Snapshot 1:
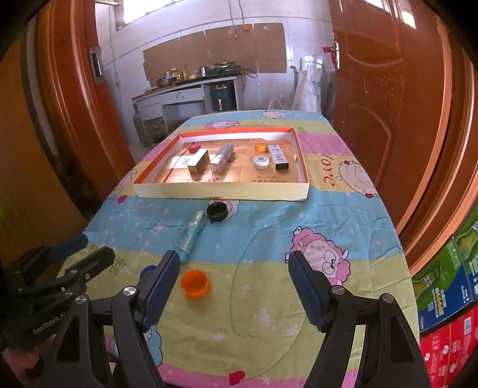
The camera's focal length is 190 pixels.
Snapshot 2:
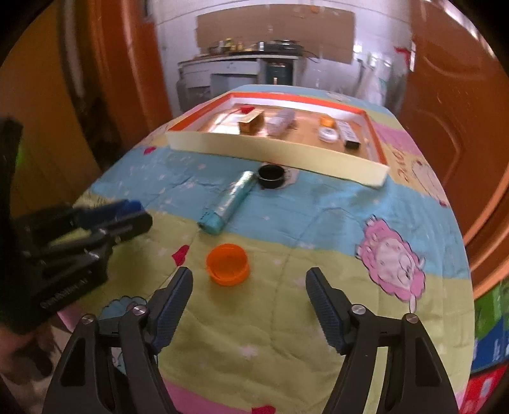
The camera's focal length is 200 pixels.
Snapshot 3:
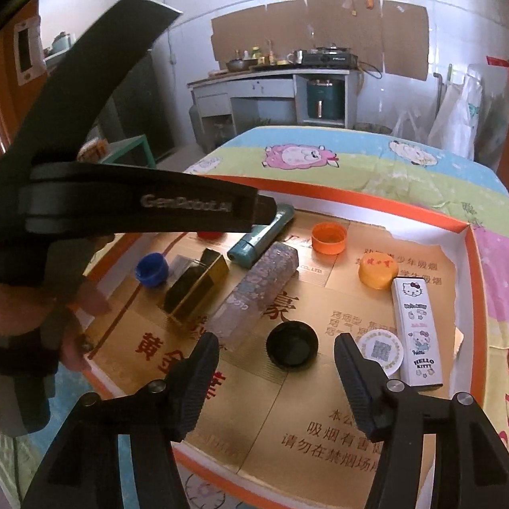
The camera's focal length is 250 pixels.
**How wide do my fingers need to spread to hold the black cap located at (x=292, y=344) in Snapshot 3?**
about 0.030 meters

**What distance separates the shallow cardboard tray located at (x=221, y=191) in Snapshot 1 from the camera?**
about 0.275 meters

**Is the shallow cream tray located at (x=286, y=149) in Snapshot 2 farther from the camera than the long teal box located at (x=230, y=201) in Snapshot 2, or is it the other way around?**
the shallow cream tray

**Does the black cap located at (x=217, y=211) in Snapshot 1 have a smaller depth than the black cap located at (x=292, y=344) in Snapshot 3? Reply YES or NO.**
NO

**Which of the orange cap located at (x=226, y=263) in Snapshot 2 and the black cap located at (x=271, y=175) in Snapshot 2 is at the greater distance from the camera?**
the black cap

